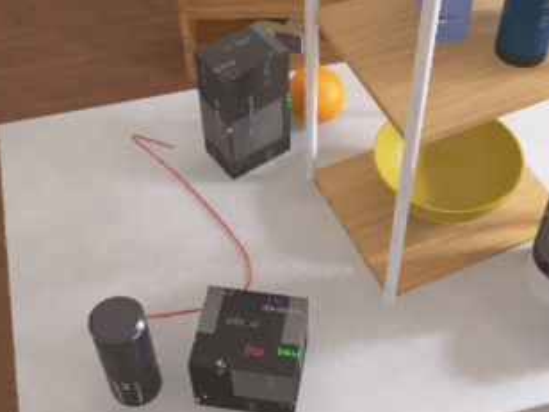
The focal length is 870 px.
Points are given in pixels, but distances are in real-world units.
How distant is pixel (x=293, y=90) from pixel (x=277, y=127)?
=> About 6.6 cm, straight-line.
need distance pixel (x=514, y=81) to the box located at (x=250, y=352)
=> That's roughly 36.3 cm.
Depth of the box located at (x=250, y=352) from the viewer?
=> It's about 84.2 cm away.
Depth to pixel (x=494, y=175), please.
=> 104.9 cm from the camera.
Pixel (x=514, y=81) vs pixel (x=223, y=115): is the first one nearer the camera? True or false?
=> true
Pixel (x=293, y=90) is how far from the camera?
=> Roughly 111.4 cm.
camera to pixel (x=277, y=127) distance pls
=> Looks like 107.7 cm.
